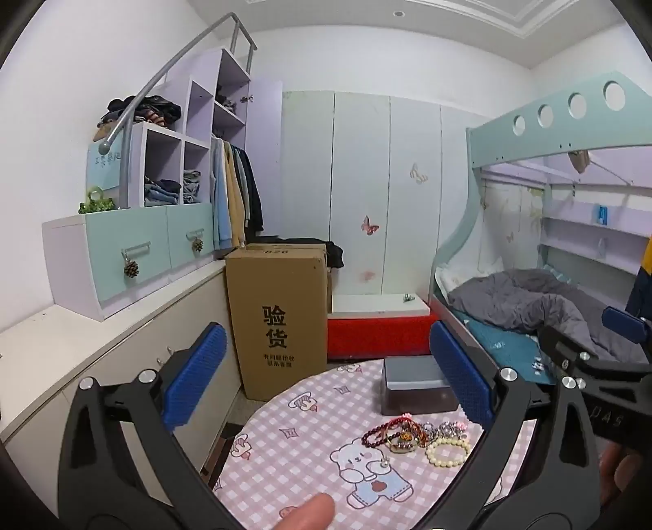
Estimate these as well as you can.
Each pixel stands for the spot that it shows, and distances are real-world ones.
point x=268, y=268 distance from point x=342, y=90: 1.37 m.
range to point x=268, y=268: 1.04 m.
measured depth of point x=348, y=354: 1.52 m.
point x=383, y=249–point x=348, y=354 distance: 0.76 m.
